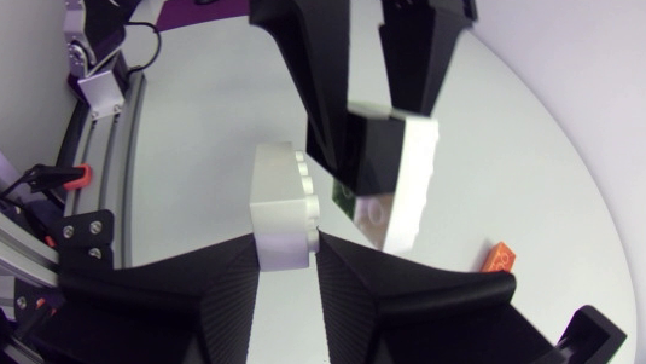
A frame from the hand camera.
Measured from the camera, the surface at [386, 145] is 103 mm away.
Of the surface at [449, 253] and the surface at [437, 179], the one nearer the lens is the surface at [449, 253].
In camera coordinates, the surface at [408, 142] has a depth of 106 mm.
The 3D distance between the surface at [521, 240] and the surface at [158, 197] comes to 471 mm.
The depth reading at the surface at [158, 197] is 276 mm.
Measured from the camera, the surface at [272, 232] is 105 mm away.
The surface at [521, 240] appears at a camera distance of 305 mm.
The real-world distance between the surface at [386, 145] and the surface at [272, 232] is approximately 56 mm.
